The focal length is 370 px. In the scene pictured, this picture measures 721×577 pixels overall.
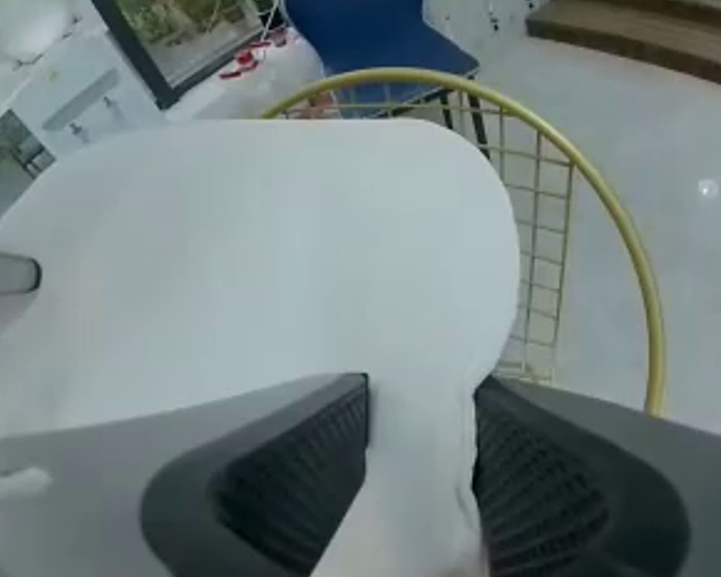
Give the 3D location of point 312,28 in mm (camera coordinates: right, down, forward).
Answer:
(-165, -737, 925)

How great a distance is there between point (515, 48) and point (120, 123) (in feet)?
5.415

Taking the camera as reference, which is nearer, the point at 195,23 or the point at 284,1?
the point at 284,1

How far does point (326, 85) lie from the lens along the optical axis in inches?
13.38

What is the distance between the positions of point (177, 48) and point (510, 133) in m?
1.433

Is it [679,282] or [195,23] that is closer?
[679,282]

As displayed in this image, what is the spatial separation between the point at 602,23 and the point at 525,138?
806mm

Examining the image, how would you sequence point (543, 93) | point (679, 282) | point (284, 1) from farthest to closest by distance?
point (543, 93)
point (284, 1)
point (679, 282)

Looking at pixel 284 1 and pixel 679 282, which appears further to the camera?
pixel 284 1

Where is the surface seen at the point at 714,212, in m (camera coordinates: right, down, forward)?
(0.987, -0.159, 0.769)

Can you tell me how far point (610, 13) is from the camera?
1.198 m

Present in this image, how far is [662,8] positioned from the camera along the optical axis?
1.061m

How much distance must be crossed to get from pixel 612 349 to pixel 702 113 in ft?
3.227

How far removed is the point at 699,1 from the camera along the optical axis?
0.919 metres

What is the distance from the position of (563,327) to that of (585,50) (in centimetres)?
132.6

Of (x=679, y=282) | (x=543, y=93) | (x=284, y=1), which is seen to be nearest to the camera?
(x=679, y=282)

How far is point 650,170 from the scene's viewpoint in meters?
0.909

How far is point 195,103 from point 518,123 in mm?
1263

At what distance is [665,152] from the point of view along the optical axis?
2.992 feet

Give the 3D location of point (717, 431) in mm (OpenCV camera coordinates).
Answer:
(717, 351, 590)

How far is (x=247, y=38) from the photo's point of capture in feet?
4.755

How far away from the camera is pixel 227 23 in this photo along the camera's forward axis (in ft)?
4.549

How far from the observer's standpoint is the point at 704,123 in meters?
0.888
